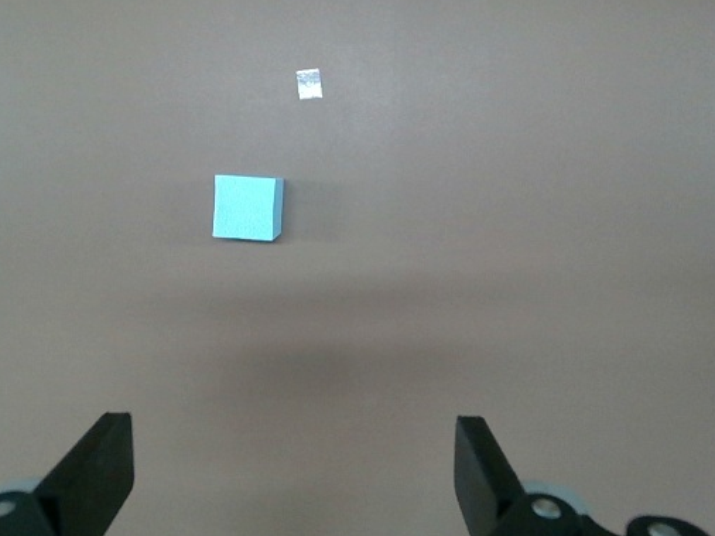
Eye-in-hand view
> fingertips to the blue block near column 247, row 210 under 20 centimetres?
no
